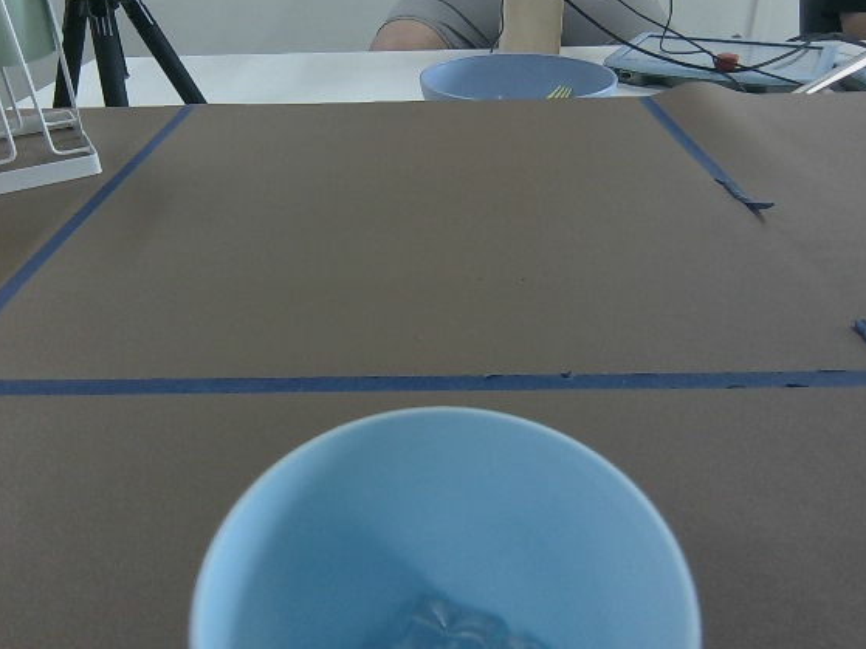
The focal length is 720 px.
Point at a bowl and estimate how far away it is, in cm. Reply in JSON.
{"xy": [493, 75], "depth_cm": 80.0}
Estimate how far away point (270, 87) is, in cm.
108.1
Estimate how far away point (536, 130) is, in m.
0.559
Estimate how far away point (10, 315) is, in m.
0.345
